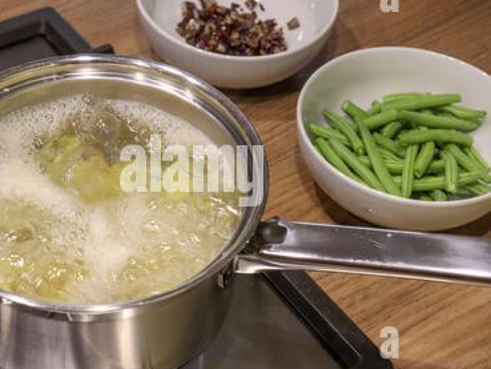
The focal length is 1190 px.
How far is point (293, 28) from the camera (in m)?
0.840
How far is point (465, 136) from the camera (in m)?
0.748
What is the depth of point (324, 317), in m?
0.657
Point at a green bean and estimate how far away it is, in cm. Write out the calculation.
Position in the image: (439, 181)
Endpoints: (395, 183), (478, 177)
Span in the image = √((478 - 395)² + (183 - 177)²) = 83 px
True span ≈ 5.0 cm
Depth = focal length × true span / span in the image = 1190 × 5.0 / 83 = 71.7 cm
